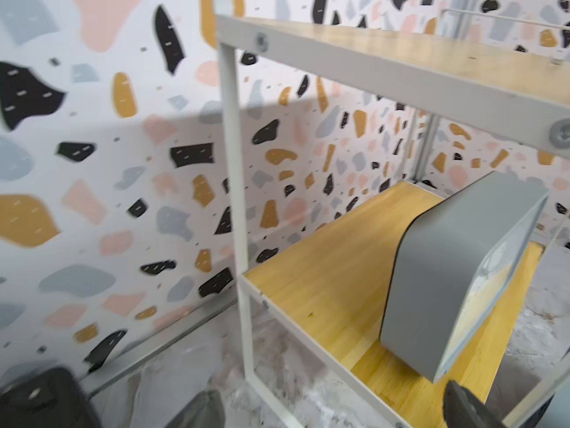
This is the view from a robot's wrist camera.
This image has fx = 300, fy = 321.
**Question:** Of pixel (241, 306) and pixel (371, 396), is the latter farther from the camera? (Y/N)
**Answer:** N.

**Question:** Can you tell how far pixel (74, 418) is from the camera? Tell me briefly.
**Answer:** Roughly 277mm from the viewpoint.

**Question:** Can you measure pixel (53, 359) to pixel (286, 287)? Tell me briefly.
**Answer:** approx 270mm

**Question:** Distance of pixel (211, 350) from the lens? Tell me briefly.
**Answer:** 385mm.

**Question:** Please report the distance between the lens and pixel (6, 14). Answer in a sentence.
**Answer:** Its depth is about 232mm.

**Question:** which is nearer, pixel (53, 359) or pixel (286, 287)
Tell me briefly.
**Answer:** pixel (286, 287)

